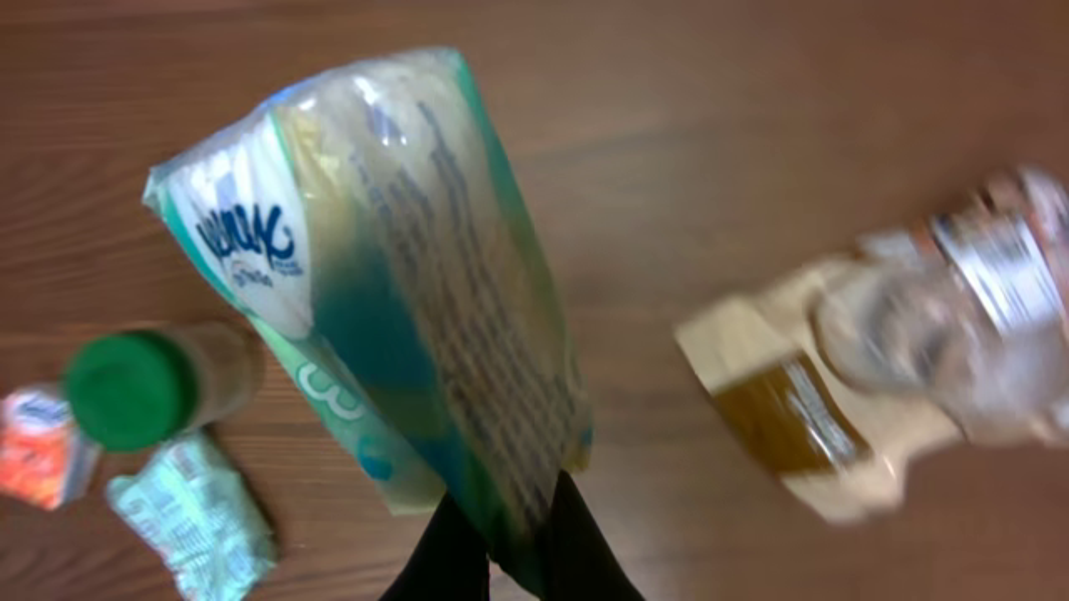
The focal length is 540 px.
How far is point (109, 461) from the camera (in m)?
0.385
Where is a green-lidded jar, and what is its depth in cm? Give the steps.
Position in the image: (157, 381)
Opposite edges: (146, 330), (180, 431)
Size in the image = √((180 - 146)² + (431 - 330)²) = 107 px
True size ≈ 5.9 cm
Depth = focal length × true size / size in the image = 540 × 5.9 / 107 = 29.8 cm
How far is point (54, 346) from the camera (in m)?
0.383
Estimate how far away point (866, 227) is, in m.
0.341
